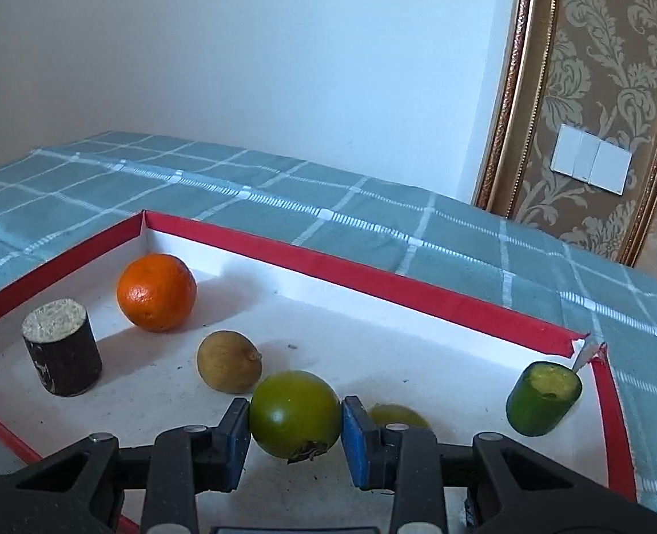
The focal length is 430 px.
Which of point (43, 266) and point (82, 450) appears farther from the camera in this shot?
point (43, 266)

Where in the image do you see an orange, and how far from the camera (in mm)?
(156,292), 208 mm

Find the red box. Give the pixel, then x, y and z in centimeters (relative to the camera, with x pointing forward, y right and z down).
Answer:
(357, 269), at (26.0, 1.7, 0.1)

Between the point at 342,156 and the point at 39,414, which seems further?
the point at 342,156

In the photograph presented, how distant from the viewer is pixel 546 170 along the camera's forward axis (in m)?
0.69

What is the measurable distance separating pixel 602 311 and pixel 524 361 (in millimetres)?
179

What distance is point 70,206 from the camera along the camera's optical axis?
362 mm

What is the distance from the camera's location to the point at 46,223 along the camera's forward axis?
1.061 ft

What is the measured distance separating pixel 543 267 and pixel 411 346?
240 mm

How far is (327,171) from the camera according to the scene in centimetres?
55.5

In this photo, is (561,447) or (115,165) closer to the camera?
(561,447)

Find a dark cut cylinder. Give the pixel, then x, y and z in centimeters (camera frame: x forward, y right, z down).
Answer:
[61,349], at (15.8, -11.6, 3.4)

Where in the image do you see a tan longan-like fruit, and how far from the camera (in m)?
[228,359], 0.184 m

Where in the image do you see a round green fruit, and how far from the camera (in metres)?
(292, 410), 0.122 metres

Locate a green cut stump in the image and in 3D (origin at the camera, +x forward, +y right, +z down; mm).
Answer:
[541,397], at (183, 105, 61)

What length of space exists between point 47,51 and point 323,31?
617 mm

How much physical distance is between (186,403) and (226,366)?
28 mm

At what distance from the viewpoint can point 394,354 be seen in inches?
9.38

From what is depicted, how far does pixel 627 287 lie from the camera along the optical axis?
16.16 inches

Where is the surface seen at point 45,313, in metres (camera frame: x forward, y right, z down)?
(0.169, -0.133, 0.019)

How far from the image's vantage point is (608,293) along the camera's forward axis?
38.4cm

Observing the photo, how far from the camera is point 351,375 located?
0.22m

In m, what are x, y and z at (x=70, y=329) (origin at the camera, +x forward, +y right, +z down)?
(0.163, -0.114, 0.026)
